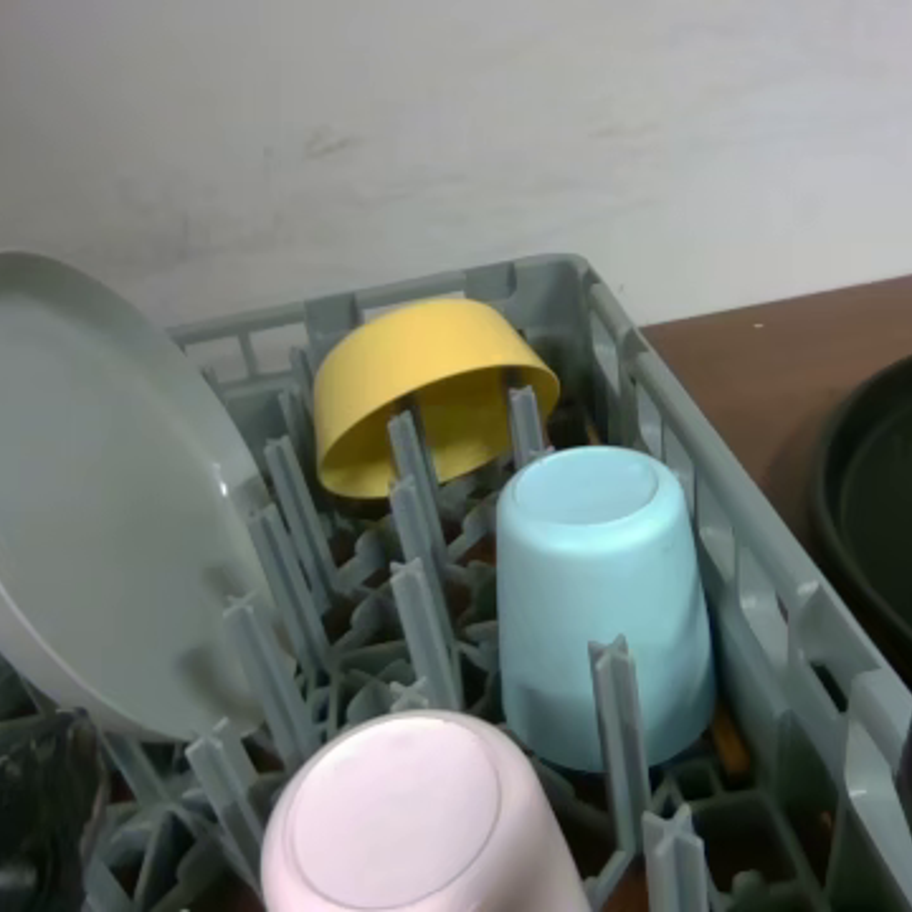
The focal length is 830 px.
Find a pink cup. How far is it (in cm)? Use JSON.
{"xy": [419, 811], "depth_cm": 16.5}
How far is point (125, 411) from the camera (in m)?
0.34
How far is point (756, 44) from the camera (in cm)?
54.6
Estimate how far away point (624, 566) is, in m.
0.23
